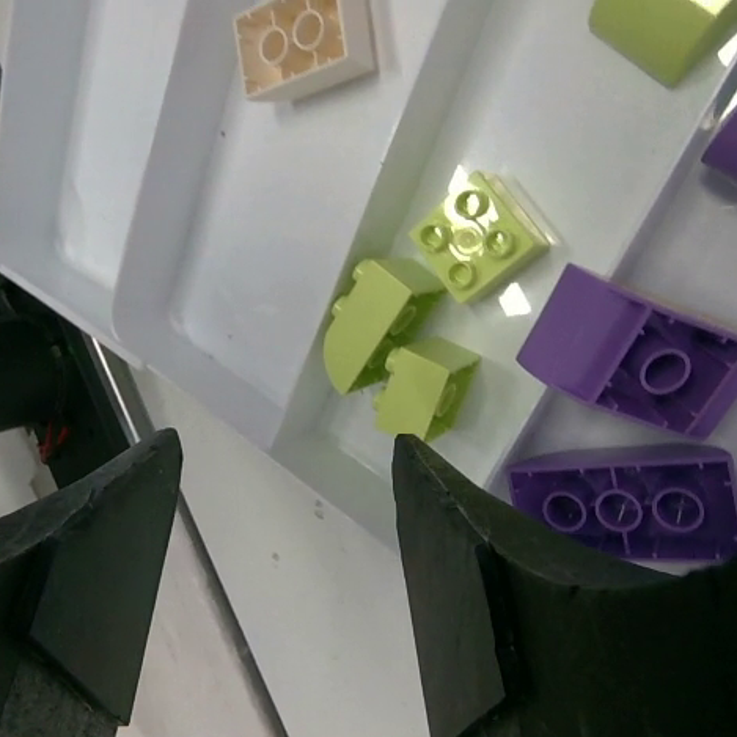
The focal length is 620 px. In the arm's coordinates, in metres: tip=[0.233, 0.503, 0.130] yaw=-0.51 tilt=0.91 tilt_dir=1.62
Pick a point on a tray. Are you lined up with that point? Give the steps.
Tray: pixel (194, 220)
Spot straight below the gripper: (417, 395)
Gap right in the image ≈ -0.128 m
Gap up in the image ≈ 0.067 m
Image right, in the arm's axes = (cos(yaw), sin(yaw)) = (cos(-0.51), sin(-0.51)) = (0.873, -0.488)
Image up, in the arm's axes = (-sin(yaw), cos(yaw)) = (0.488, 0.873)
Move = gap right · image right + gap up · image up = -0.128 · (0.873, -0.488) + 0.067 · (0.488, 0.873) = (-0.079, 0.121) m
New position = tip + move = (0.233, 0.503) + (-0.079, 0.121) = (0.154, 0.624) m
Distance to move = √((-0.079)² + 0.121²) = 0.145 m
Lined up (within 0.02 m)? 0.145 ≥ 0.02, so no
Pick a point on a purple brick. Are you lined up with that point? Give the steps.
Purple brick: pixel (656, 363)
Spot straight below the gripper: (417, 395)
Gap right in the image ≈ 0.071 m
Gap up in the image ≈ 0.017 m
Image right, in the arm's axes = (cos(yaw), sin(yaw)) = (cos(-0.51), sin(-0.51)) = (0.873, -0.488)
Image up, in the arm's axes = (-sin(yaw), cos(yaw)) = (0.488, 0.873)
Move = gap right · image right + gap up · image up = 0.071 · (0.873, -0.488) + 0.017 · (0.488, 0.873) = (0.070, -0.020) m
New position = tip + move = (0.233, 0.503) + (0.070, -0.020) = (0.303, 0.483) m
Distance to move = √(0.070² + (-0.020)²) = 0.073 m
Lined up (within 0.02 m)? 0.073 ≥ 0.02, so no
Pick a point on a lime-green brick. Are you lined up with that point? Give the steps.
Lime-green brick: pixel (393, 296)
Spot straight below the gripper: (417, 395)
Gap right in the image ≈ -0.008 m
Gap up in the image ≈ 0.033 m
Image right, in the arm's axes = (cos(yaw), sin(yaw)) = (cos(-0.51), sin(-0.51)) = (0.873, -0.488)
Image up, in the arm's axes = (-sin(yaw), cos(yaw)) = (0.488, 0.873)
Move = gap right · image right + gap up · image up = -0.008 · (0.873, -0.488) + 0.033 · (0.488, 0.873) = (0.009, 0.033) m
New position = tip + move = (0.233, 0.503) + (0.009, 0.033) = (0.242, 0.536) m
Distance to move = √(0.009² + 0.033²) = 0.034 m
Lined up (within 0.02 m)? 0.034 ≥ 0.02, so no
